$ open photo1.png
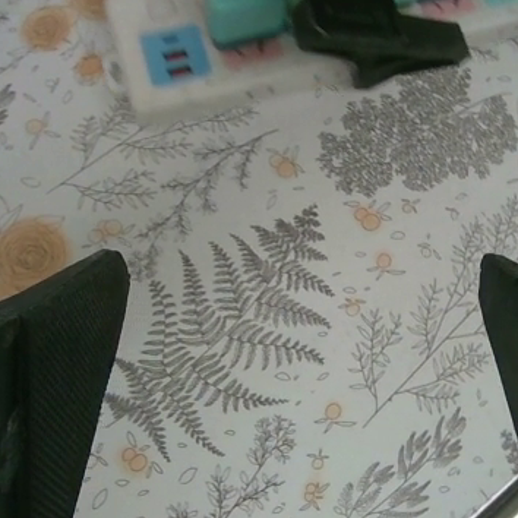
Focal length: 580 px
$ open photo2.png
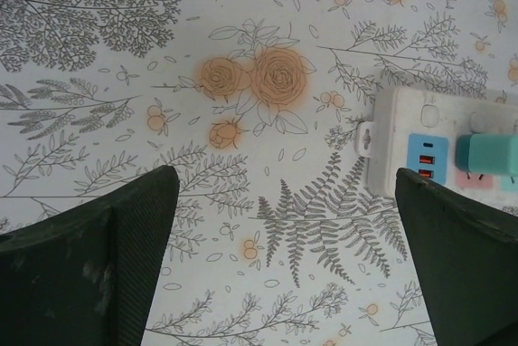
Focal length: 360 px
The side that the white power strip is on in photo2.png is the right.
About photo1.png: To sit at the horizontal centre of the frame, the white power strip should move right.
